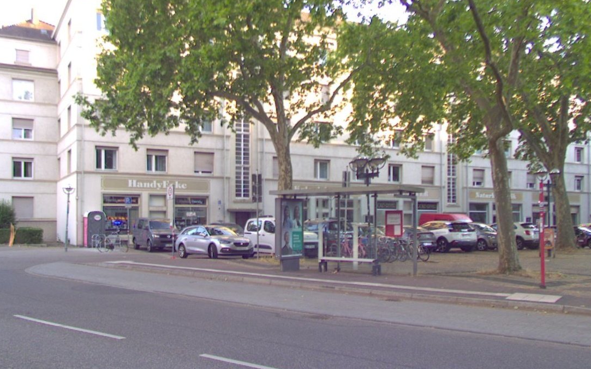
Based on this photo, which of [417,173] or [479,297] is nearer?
[479,297]

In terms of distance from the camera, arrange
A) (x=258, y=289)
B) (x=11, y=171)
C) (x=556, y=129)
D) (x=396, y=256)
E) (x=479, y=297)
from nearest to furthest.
1. (x=479, y=297)
2. (x=258, y=289)
3. (x=396, y=256)
4. (x=556, y=129)
5. (x=11, y=171)

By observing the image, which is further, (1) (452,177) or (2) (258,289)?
(1) (452,177)

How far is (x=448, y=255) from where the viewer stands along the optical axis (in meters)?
27.0

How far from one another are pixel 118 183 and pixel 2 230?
27.2 ft

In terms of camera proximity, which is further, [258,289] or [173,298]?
[258,289]

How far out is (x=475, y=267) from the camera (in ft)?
63.9

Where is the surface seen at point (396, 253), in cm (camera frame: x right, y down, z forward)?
(398, 271, 2233)

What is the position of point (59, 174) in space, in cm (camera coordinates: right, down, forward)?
(-1890, -81, 4193)

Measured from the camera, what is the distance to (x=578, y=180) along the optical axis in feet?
208

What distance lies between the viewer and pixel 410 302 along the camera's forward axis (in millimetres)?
12006

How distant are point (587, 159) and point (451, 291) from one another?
57.9 m

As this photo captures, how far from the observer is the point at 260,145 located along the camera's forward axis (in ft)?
137

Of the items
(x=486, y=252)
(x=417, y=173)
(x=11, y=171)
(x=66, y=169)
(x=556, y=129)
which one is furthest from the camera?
(x=417, y=173)

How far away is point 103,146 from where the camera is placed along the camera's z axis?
35346 mm

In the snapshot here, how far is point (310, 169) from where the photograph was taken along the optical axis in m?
44.0

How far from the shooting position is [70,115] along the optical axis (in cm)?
3782

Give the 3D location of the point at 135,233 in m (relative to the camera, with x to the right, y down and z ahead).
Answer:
(-10.01, 2.93, 32.97)

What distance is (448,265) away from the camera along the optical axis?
2067 cm

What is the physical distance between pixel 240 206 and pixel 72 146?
12682 millimetres

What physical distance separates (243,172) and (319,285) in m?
27.9

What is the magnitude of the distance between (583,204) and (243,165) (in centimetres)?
4074

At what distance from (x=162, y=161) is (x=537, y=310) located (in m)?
30.9
